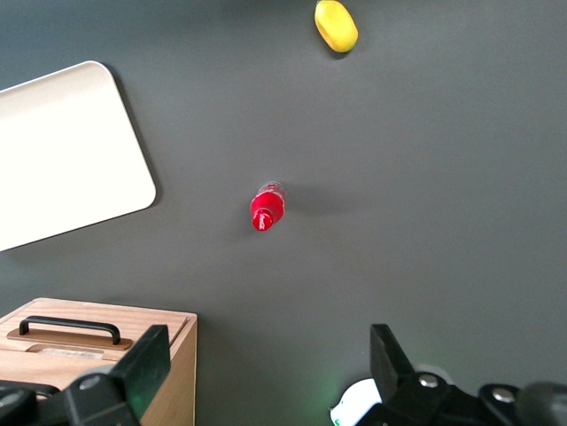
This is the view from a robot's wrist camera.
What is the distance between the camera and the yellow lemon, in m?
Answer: About 0.527 meters
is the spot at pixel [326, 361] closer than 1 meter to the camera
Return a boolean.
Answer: True
